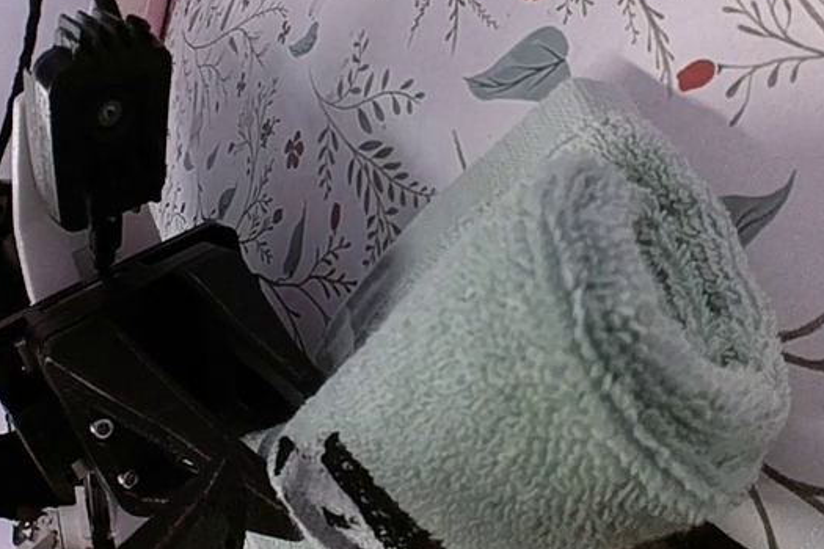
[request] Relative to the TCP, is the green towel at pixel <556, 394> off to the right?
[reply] yes
